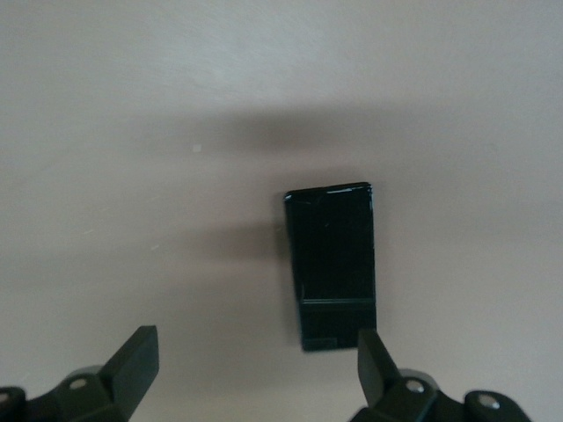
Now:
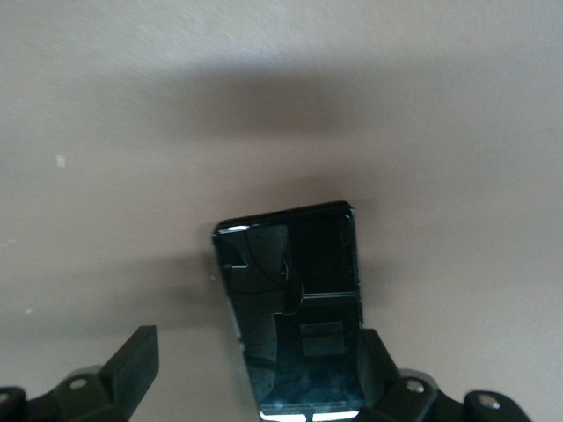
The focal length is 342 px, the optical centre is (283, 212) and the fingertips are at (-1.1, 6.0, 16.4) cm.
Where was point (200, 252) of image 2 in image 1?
[272, 212]
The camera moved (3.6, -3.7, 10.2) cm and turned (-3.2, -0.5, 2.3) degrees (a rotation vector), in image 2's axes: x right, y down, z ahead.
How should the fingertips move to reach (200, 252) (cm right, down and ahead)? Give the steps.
Same point in image 1: (272, 212)
Lens distortion: small
Corrected for the turn = (272, 212) rotated by (3.2, 0.5, -2.3) degrees = (275, 193)
Shift in x = 275 - 200 = 75 px
Pixels from centre = 275 - 283 = -8 px
Depth = (focal length * move right - pixels from centre * move ahead) / shift = (342 * 3.6 - (-8) * 10.2) / 75 = (1231.2 - (-81.6)) / 75 = 1312.8 / 75 = 17.5 cm
Right of the camera = (x - centre x) * depth / focal length = (200 - 283) * 17.5 / 342 = -4.2 cm
Down from the camera = (y - centre y) * depth / focal length = (252 - 212) * 17.5 / 342 = 2.0 cm
Offset = (right, down, depth) - fingertips = (-4.2, 2.0, 17.5) - (-1.1, 6.0, 16.4) = (-3.1, -4.0, 1.1) cm
Between the fingers? no
